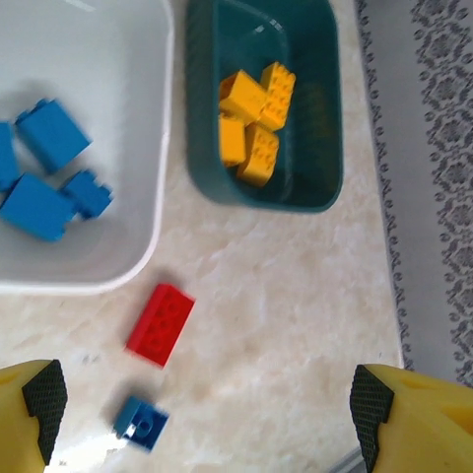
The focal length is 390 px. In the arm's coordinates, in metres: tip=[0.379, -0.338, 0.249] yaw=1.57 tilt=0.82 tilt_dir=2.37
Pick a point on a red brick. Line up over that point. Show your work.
Red brick: pixel (161, 323)
Spot straight below the gripper: (17, 311)
Gap right in the image: about 0.107 m
Gap up in the image: about -0.013 m
Image right, in the arm's axes = (cos(yaw), sin(yaw)) = (cos(1.57), sin(1.57)) = (0.001, 1.000)
Image up, in the arm's axes = (-sin(yaw), cos(yaw)) = (-1.000, 0.001)
Move = gap right * image right + gap up * image up = 0.107 * (0.001, 1.000) + (-0.013) * (-1.000, 0.001) = (0.013, 0.107) m
New position = tip + move = (0.379, -0.338) + (0.013, 0.107) = (0.392, -0.231) m
Distance to move = sqrt(0.013^2 + 0.107^2) = 0.108 m
Lined up before the move (within 0.02 m)? 0.108 >= 0.02, so no
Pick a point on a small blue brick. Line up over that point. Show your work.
Small blue brick: pixel (141, 422)
Spot straight below the gripper: (17, 311)
Gap right in the image: about 0.090 m
Gap up in the image: about -0.089 m
Image right, in the arm's axes = (cos(yaw), sin(yaw)) = (cos(1.57), sin(1.57)) = (0.001, 1.000)
Image up, in the arm's axes = (-sin(yaw), cos(yaw)) = (-1.000, 0.001)
Move = gap right * image right + gap up * image up = 0.090 * (0.001, 1.000) + (-0.089) * (-1.000, 0.001) = (0.089, 0.090) m
New position = tip + move = (0.379, -0.338) + (0.089, 0.090) = (0.468, -0.248) m
Distance to move = sqrt(0.089^2 + 0.090^2) = 0.127 m
Lined up before the move (within 0.02 m)? 0.127 >= 0.02, so no
